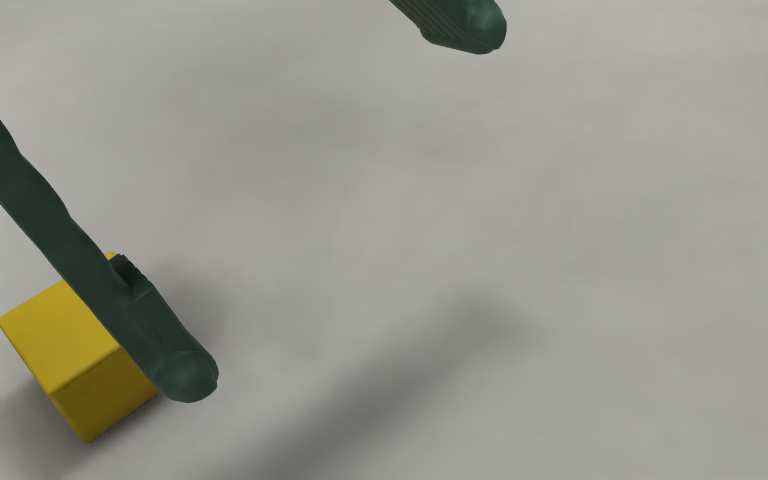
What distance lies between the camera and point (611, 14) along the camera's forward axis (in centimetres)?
45.6

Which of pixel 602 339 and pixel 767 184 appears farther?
pixel 767 184

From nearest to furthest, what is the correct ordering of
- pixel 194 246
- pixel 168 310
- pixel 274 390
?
pixel 168 310, pixel 274 390, pixel 194 246

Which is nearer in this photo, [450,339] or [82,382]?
[82,382]

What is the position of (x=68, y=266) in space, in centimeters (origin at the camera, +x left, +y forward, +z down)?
(7.5, 16.8, 0.6)

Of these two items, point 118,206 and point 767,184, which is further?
point 118,206

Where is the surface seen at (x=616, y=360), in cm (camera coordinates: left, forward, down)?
(-8.8, 26.6, 4.5)

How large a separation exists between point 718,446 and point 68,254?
210mm

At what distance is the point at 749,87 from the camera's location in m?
0.382

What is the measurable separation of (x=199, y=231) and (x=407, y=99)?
0.476 feet

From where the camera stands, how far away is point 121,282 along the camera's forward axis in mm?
185

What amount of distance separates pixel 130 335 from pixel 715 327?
21.3 cm

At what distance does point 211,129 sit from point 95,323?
177 mm

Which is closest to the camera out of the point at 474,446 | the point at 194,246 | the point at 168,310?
the point at 168,310

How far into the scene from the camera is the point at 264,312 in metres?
0.303

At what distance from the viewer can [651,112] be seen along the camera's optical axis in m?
0.375

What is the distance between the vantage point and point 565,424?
0.249 meters

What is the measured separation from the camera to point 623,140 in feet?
1.183

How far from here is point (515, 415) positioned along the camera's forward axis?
0.253 meters

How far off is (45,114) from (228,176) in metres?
0.154

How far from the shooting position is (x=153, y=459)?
25.7cm

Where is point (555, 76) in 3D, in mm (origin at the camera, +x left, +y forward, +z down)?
(-100, 411, -95)

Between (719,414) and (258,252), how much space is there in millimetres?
203
